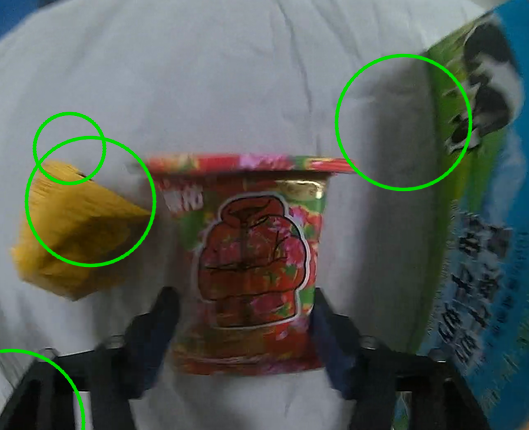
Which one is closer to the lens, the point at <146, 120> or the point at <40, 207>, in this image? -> point at <40, 207>
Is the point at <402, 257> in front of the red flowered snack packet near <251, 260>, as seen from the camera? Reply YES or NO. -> NO
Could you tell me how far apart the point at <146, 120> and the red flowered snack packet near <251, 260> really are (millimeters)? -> 97
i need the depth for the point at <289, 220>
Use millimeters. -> 89
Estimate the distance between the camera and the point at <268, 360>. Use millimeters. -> 101
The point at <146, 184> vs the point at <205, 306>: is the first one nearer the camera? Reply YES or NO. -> NO
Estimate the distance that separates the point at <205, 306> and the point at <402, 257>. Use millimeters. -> 116
